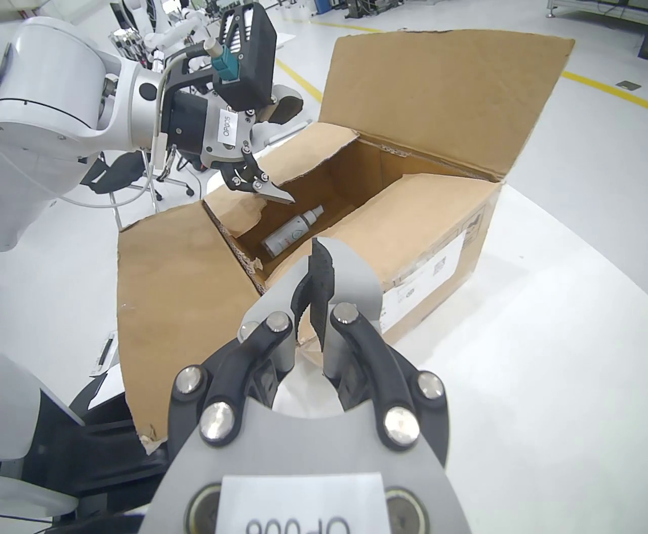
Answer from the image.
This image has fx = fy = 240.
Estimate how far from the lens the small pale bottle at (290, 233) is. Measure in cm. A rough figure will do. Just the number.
40
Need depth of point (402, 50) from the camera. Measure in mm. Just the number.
259
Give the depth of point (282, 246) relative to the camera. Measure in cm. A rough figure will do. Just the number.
40
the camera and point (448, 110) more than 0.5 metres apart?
no
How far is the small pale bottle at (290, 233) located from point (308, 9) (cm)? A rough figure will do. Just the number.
680
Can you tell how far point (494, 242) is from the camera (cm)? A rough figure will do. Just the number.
35
